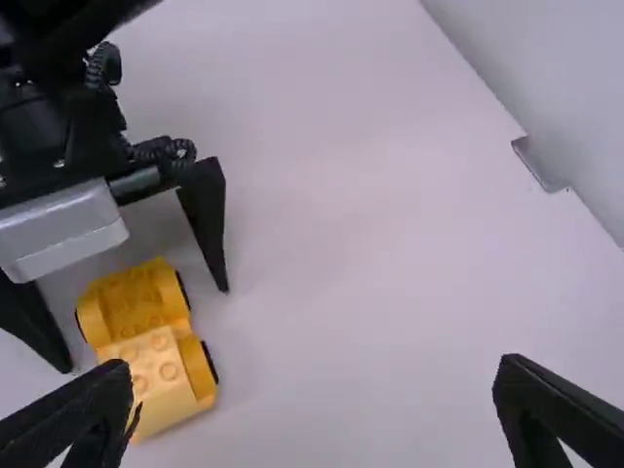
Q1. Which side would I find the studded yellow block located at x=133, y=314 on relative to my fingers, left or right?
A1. left

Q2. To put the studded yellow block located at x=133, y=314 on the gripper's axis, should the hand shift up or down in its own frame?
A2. down

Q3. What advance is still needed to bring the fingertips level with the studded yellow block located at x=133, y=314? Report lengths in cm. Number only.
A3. 10.9

